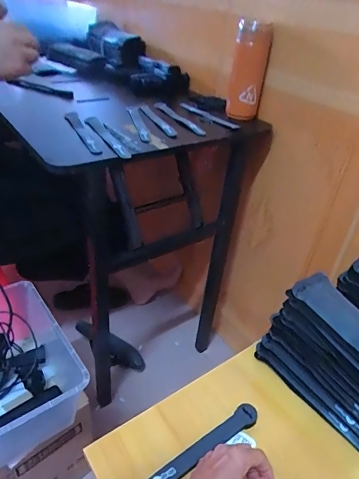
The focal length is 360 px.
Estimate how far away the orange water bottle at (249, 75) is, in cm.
78.1
